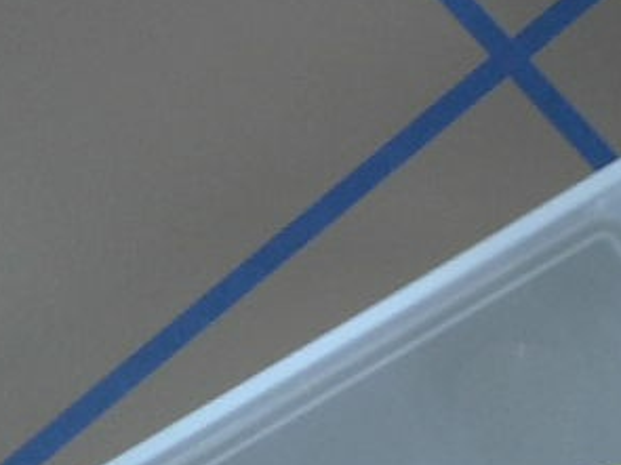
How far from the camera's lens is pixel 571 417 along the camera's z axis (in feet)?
1.10

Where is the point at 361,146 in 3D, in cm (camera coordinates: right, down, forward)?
(1.8, -3.1, 35.5)

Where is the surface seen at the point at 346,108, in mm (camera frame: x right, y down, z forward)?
(13, -46, 357)

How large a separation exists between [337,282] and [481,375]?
6.0 cm

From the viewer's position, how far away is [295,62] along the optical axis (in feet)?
1.18

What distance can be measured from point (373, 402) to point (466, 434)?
0.03 metres

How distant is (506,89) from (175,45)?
4.89 inches

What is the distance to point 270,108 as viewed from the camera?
0.36 meters

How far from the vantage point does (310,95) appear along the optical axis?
14.14 inches

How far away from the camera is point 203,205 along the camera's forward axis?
36.3 centimetres

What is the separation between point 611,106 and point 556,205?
113mm

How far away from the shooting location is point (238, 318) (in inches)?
14.09

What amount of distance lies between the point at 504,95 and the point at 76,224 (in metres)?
0.16

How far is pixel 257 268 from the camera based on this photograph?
1.175ft

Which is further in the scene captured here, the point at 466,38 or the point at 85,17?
the point at 85,17

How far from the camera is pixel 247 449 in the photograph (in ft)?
1.16

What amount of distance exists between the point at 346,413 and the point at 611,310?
0.326 feet

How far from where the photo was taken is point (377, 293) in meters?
0.35

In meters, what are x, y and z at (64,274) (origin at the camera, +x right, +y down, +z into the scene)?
(-0.090, 0.015, 0.369)
